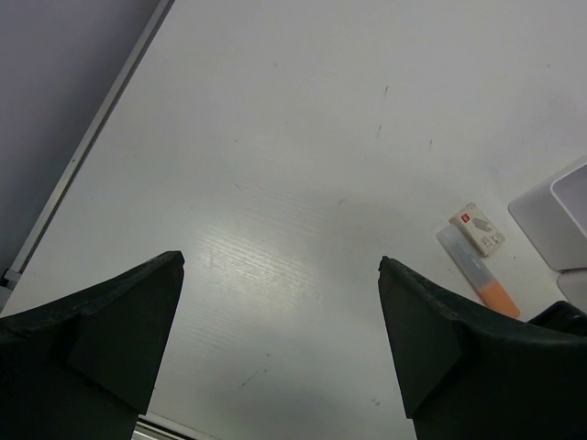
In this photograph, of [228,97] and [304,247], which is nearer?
[304,247]

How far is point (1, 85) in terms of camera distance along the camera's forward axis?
336mm

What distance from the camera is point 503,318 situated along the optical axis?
8.4cm

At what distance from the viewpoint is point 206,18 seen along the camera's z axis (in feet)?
1.504

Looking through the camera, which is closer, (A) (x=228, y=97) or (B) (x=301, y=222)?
(B) (x=301, y=222)

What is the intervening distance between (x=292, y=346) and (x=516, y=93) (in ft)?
1.370

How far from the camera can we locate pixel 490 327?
7.5 centimetres

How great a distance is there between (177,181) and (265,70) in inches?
6.93

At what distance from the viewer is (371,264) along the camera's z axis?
39.2 cm

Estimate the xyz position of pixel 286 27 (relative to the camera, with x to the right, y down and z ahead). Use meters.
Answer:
(-0.009, -0.251, 0.460)

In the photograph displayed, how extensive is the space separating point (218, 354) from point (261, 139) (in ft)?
0.789

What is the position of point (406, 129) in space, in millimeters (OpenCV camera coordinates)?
(137, -113, 434)

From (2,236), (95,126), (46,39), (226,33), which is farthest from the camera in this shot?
(226,33)

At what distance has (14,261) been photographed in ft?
1.299

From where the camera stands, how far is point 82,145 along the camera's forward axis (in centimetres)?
42.1

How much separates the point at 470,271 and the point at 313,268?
0.554ft

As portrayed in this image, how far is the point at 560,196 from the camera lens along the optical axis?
15.18 inches
